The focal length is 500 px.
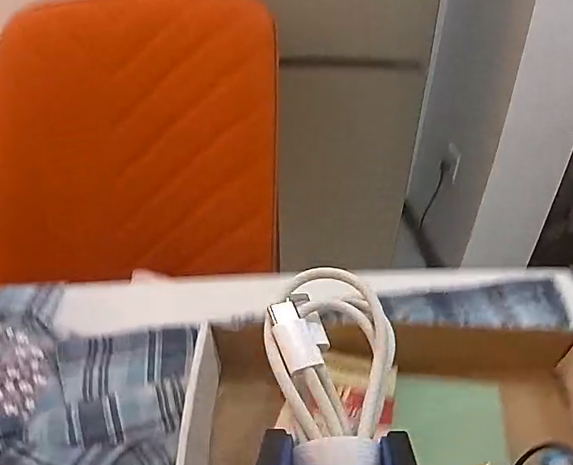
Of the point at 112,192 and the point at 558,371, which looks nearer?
the point at 558,371

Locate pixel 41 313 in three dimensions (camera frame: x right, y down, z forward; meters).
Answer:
(-0.177, 0.052, 0.324)

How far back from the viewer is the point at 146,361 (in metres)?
0.295

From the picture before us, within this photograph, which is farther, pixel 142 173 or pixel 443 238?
pixel 443 238

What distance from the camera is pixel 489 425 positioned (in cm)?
25.3

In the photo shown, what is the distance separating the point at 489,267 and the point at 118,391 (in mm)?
1297

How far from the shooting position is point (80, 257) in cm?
57.5

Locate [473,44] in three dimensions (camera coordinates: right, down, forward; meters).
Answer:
(0.486, -0.524, 1.212)

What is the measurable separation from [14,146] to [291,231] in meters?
0.696

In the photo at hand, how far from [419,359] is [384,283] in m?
0.096

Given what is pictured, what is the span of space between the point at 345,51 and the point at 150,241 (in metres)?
0.546

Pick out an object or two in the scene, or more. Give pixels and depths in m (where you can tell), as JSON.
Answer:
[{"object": "open cardboard box", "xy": [570, 360], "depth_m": 0.281}, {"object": "coiled white cable", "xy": [332, 424]}]

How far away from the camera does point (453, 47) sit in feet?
4.330

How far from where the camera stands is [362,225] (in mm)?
1138

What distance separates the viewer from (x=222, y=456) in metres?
0.240

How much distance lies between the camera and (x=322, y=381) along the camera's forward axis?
0.128 m

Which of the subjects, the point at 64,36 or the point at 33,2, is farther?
the point at 33,2

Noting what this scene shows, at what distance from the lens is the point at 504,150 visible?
113.6 cm
